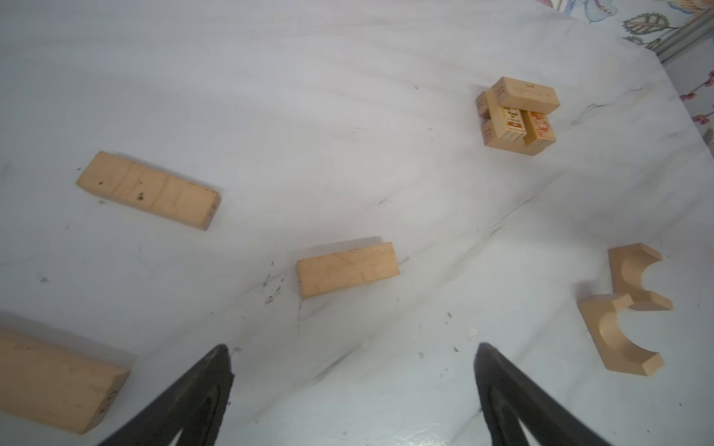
camera-to-spot at pixel (x=451, y=96) distance ... 30.2 cm.
greater camera distance (the spot at pixel (x=595, y=186), the spot at pixel (x=115, y=198)) ... The spot at pixel (x=595, y=186).
sensor-to-spot at pixel (x=606, y=251) distance ... 29.3 cm.
nearer of the spot at pixel (x=620, y=115) and the spot at pixel (x=499, y=337) ... The spot at pixel (x=499, y=337).
